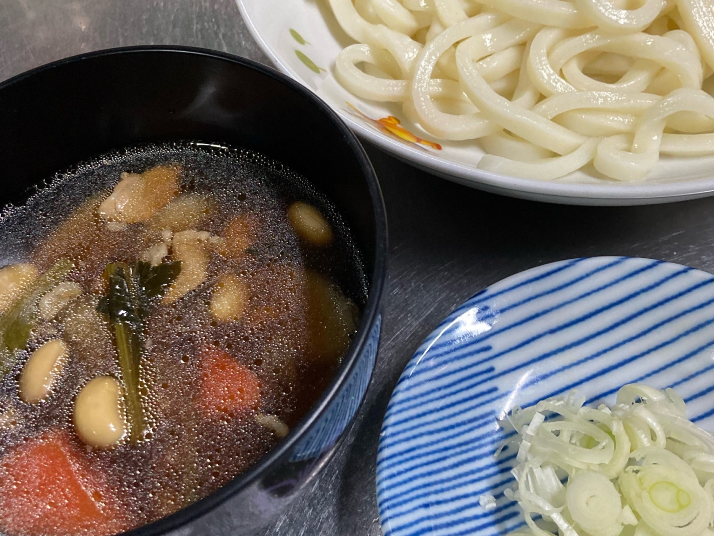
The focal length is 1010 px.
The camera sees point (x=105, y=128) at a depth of 295mm.
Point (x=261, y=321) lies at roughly 262mm from the camera.
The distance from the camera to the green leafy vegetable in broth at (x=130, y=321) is 262mm.
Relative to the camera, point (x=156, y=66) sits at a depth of 282mm.
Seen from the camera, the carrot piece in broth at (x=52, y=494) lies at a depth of 236mm.
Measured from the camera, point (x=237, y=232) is 282mm away.
